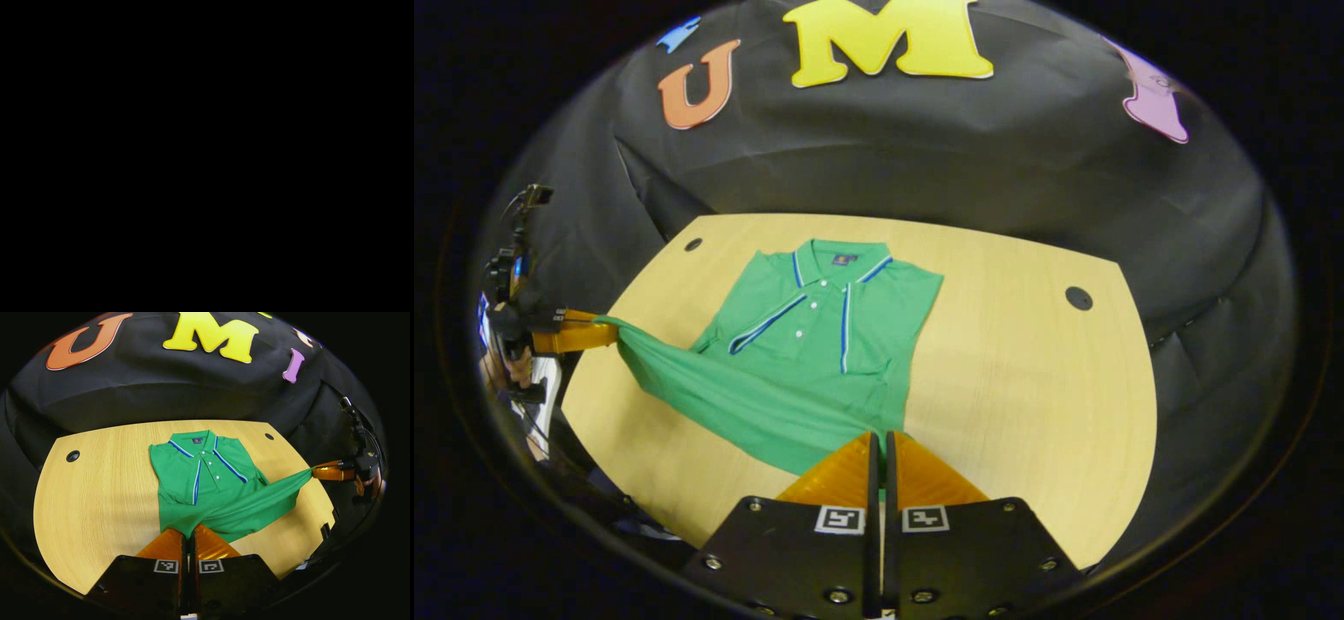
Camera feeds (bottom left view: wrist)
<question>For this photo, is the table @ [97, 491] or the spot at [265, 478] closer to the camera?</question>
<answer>The table @ [97, 491].</answer>
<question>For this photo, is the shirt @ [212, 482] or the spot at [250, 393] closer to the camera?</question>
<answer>The shirt @ [212, 482].</answer>
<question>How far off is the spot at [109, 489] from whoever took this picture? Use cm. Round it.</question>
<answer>About 25 centimeters.</answer>
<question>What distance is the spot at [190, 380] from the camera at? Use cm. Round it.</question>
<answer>About 39 centimeters.</answer>
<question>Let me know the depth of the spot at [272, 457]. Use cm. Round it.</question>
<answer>About 50 centimeters.</answer>
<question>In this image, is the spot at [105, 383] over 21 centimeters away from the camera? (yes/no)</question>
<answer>Yes.</answer>
